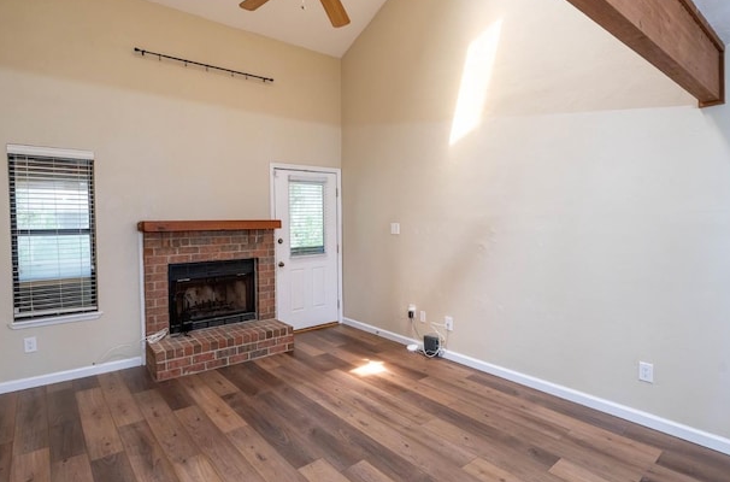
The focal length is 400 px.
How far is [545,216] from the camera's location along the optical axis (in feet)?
10.3

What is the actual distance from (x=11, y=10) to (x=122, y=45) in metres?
0.77

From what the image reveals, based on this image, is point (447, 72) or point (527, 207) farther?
point (447, 72)

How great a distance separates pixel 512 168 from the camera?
10.9 feet

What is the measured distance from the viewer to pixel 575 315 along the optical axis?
3010 mm

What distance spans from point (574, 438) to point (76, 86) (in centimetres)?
471

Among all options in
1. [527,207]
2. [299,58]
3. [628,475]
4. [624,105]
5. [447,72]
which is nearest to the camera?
[628,475]

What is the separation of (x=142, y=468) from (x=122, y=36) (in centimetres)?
359

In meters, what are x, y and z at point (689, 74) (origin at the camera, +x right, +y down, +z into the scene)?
(1.56, -0.80, 1.93)

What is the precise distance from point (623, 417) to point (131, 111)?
4736 millimetres

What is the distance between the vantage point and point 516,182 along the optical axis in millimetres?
3304

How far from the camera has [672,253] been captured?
2554mm

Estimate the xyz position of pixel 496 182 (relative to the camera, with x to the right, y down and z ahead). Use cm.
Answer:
(113, -50, 345)

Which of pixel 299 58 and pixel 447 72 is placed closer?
pixel 447 72

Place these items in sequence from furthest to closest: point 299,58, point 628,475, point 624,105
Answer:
point 299,58 → point 624,105 → point 628,475

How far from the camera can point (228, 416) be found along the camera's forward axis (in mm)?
2847

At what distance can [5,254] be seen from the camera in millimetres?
3177

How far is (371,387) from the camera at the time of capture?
10.9ft

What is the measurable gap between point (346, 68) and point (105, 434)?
456cm

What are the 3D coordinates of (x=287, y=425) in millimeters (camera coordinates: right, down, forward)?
(-526, 1250, 2718)

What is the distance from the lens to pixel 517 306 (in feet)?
11.0

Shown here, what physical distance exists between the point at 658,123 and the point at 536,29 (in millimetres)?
1175

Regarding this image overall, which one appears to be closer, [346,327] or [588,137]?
[588,137]
